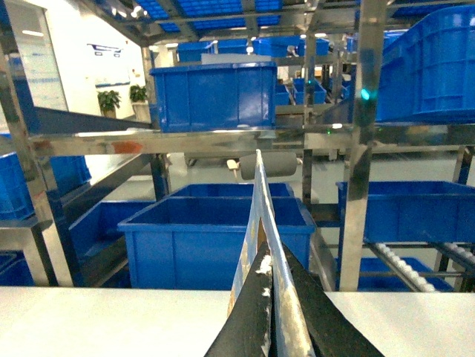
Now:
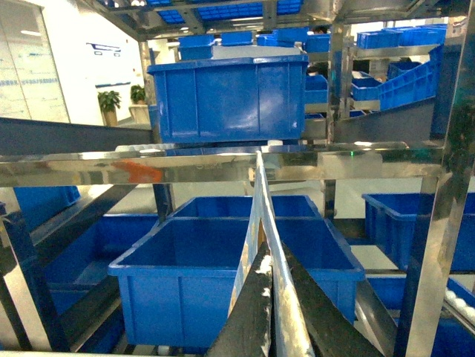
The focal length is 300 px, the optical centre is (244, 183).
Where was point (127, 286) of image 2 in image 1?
[132, 240]
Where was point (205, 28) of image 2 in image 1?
[198, 36]
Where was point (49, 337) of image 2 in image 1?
[72, 278]
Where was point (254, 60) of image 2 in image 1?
[234, 65]
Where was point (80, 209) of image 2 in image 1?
[92, 185]
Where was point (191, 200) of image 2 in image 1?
[185, 186]
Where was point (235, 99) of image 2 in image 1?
[219, 96]
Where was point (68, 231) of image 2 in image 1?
[84, 202]
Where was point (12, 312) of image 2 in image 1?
[45, 256]
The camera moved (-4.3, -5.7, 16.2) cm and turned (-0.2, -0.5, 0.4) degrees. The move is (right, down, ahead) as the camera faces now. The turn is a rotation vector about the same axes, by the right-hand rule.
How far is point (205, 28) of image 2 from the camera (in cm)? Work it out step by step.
Match in image 1: (198, 36)
Lens distortion: small
With the camera's turn undone = (198, 36) rotated by (0.2, 0.5, -0.4) degrees = (200, 35)
Parallax in y = 35 - 28 = 7 px, too small to triangulate
Depth by eye ≈ 95.5 cm
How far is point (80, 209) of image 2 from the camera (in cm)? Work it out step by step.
Match in image 1: (92, 185)
Lens distortion: small
With the camera's turn undone = (92, 185) rotated by (0.2, 0.5, -0.4) degrees = (95, 185)
Parallax in y = 185 - 209 = -24 px
Pixels from centre = 185 - 183 = 2 px
Depth = (focal length × move down - pixels from centre × move ahead) / parallax = (300 × (-5.7) - 2 × 16.2) / (-24) = (-1710 - 32.4) / (-24) = -1742.4 / (-24) = 72.6 cm
